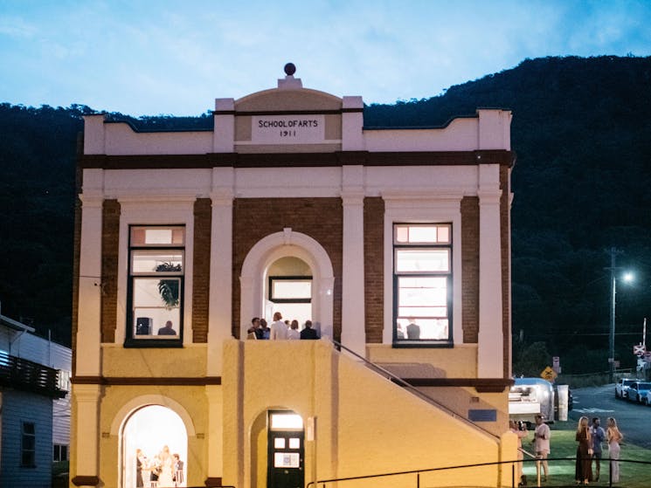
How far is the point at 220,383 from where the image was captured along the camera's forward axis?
22828 millimetres

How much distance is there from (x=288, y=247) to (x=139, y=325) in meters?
3.98

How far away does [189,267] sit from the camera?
23.6 meters

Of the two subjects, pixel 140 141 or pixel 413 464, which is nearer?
pixel 413 464

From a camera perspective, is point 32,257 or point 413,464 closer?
point 413,464

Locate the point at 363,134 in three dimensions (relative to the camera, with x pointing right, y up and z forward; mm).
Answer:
(899, 2553, 23672)

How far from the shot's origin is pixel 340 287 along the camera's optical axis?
76.2 ft

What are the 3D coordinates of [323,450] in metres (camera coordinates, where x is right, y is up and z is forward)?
(-0.04, -4.18, 20.44)

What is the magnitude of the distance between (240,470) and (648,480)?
33.8 feet

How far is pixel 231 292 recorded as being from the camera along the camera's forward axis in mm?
23359

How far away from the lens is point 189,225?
78.0 ft

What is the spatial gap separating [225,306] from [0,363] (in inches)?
552

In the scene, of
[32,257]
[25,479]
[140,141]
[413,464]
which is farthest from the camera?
[32,257]

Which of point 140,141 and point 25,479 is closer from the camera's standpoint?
point 140,141

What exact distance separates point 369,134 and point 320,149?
1197mm

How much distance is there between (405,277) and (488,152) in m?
3.44

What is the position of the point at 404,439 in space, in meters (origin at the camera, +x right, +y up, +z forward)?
(1.58, -3.94, 20.39)

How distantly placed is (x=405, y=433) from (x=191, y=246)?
271 inches

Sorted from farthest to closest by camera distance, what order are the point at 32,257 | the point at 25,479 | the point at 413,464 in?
the point at 32,257 → the point at 25,479 → the point at 413,464

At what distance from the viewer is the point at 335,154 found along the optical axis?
76.9ft

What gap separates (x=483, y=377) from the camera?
2262 cm

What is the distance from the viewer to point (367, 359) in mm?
22906

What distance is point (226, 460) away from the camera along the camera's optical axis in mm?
20656
